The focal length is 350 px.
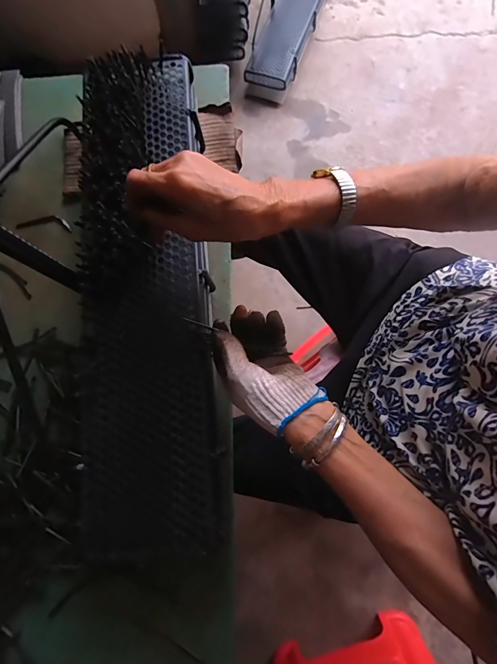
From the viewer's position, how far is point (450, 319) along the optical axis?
0.38m

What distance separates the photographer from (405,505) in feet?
0.97

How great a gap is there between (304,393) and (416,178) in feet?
0.77

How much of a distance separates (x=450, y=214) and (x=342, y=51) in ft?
4.34

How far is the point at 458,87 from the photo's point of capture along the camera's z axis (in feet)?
4.04

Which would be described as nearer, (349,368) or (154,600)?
(154,600)

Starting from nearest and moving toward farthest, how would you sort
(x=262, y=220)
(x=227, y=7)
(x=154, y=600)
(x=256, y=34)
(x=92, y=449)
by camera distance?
(x=262, y=220) → (x=92, y=449) → (x=154, y=600) → (x=227, y=7) → (x=256, y=34)

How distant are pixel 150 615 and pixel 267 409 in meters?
0.32

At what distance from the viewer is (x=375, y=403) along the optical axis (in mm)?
421

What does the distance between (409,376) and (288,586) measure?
83.6 cm

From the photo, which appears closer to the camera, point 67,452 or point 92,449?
point 92,449

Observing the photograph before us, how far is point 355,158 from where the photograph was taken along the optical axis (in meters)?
1.21

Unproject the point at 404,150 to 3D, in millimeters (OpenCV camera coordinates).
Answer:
(532, -618, 1179)

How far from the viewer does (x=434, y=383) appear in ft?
1.17

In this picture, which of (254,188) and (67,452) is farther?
(67,452)

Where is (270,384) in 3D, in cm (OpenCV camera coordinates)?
(2.0, 4.7, 31.2)

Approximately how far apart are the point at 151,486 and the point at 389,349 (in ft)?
1.05

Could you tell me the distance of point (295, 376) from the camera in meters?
0.32

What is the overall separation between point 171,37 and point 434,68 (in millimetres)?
954

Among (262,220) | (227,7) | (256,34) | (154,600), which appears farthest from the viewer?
(256,34)

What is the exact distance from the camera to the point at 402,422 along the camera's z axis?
1.285ft

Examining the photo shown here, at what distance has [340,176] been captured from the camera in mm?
321

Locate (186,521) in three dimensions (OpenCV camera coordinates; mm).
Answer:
(-63, 193, 353)
